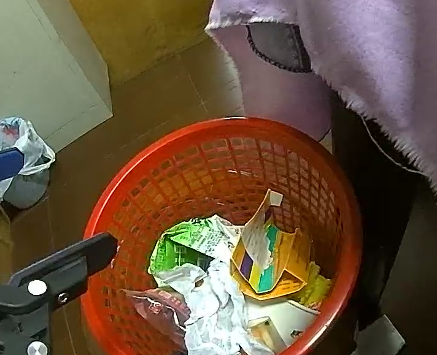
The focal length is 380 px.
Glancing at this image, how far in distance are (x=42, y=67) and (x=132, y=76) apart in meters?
0.54

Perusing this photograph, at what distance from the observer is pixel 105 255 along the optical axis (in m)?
0.17

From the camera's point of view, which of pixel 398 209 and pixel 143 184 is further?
pixel 398 209

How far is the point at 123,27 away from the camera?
141.8 centimetres

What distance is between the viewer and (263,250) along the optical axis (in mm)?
296

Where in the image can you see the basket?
(220, 126)

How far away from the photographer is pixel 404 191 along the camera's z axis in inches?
12.52

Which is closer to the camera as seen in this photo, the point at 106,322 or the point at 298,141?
the point at 106,322

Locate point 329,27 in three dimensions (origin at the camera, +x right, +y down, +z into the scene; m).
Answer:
(0.037, -0.058, 0.130)

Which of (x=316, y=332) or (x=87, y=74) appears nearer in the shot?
(x=316, y=332)

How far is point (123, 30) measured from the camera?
1.43 meters

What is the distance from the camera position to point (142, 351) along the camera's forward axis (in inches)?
9.39

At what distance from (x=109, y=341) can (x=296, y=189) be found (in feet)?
0.61

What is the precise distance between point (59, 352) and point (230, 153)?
84.5 centimetres

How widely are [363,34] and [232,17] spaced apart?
0.334 ft

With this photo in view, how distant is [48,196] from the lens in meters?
1.18

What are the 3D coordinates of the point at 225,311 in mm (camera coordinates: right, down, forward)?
(4, 98, 268)

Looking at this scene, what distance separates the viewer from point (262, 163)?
1.017 ft
